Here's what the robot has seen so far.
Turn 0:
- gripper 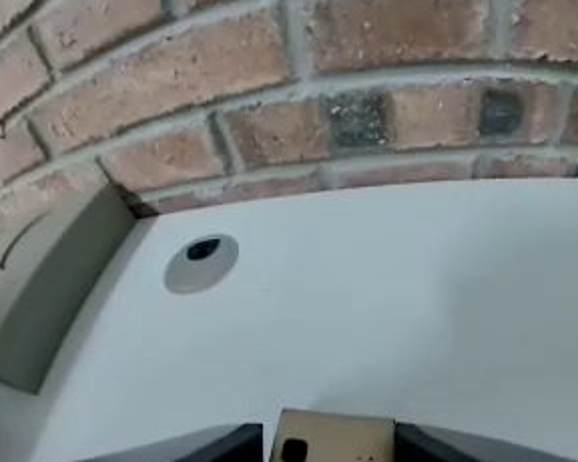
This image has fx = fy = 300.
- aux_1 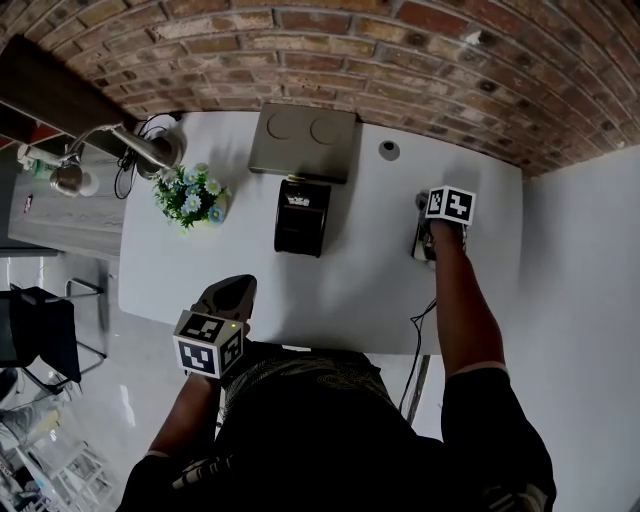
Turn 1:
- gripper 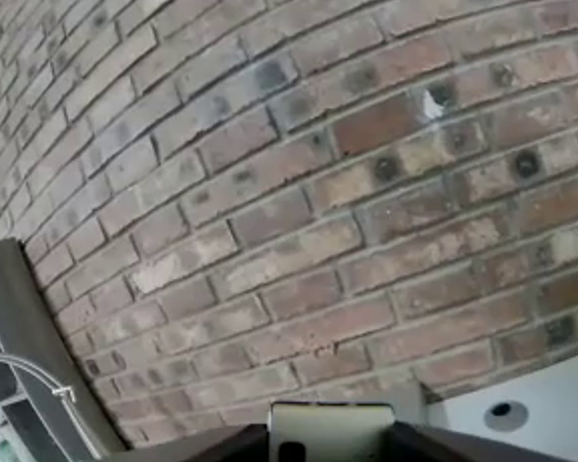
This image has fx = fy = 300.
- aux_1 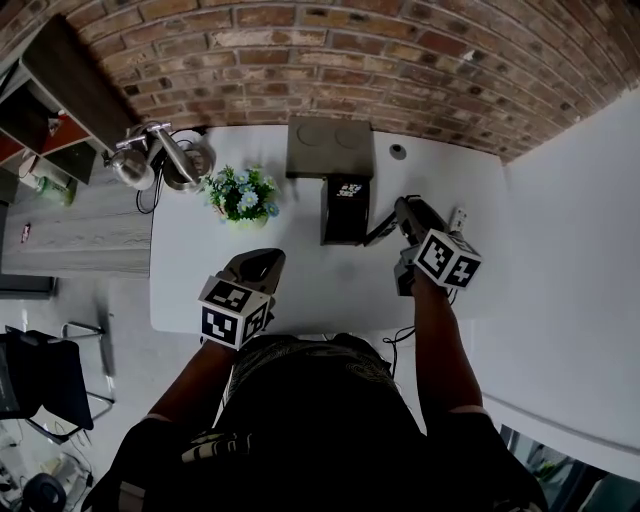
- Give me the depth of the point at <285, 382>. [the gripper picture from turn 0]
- 133 millimeters
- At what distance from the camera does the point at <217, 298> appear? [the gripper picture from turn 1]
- 472 millimeters
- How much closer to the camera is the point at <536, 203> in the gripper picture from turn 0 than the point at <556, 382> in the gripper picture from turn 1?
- 111 millimeters
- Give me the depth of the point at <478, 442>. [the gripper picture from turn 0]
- 57 millimeters
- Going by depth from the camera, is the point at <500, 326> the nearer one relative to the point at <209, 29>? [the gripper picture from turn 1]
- yes
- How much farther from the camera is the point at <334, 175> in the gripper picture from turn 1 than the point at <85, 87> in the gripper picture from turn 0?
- 180 millimeters
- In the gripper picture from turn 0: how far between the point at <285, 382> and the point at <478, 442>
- 94 millimeters
